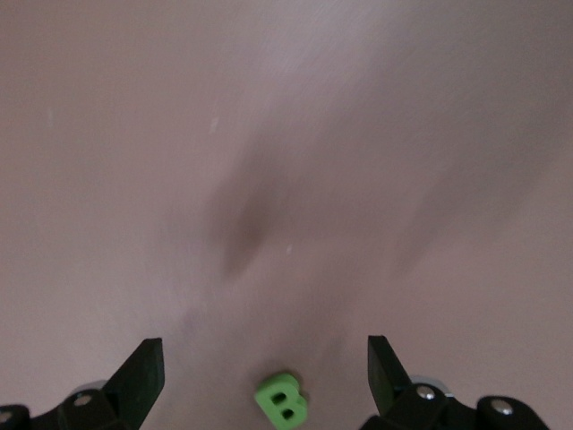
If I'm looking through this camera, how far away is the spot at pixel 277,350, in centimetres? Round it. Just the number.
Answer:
20
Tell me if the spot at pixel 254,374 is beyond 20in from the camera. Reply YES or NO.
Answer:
NO
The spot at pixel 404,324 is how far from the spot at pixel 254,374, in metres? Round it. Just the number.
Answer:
0.09
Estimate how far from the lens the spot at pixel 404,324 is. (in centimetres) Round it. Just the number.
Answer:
20
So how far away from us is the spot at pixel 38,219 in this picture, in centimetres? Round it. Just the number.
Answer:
19
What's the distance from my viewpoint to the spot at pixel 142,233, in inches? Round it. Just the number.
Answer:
8
